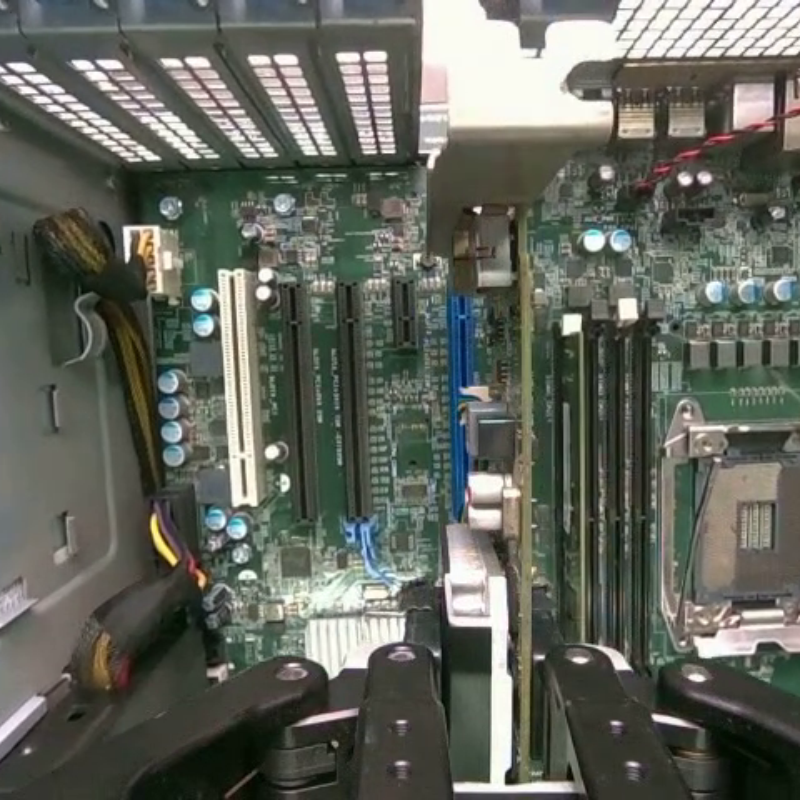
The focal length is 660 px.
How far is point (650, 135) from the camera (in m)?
0.228
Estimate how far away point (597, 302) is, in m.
0.232
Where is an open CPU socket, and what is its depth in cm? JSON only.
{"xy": [755, 525], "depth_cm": 25.9}
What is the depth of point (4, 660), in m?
0.164
